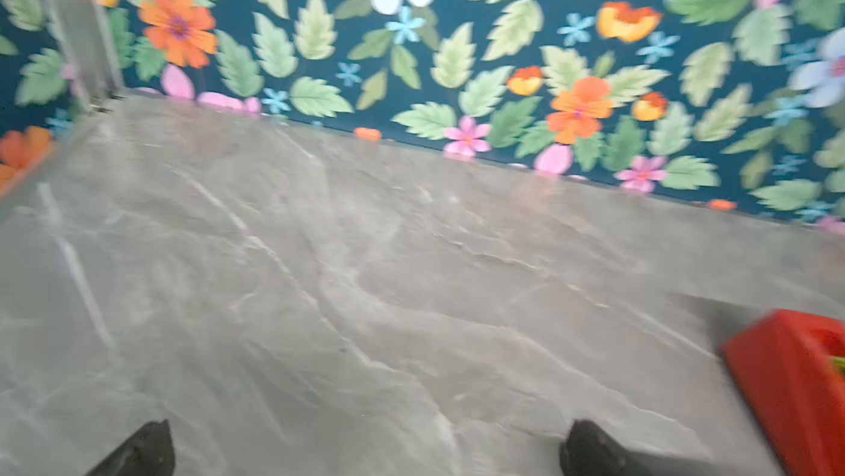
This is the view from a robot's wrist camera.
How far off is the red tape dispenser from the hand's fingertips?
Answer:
About 0.385 m straight-line.
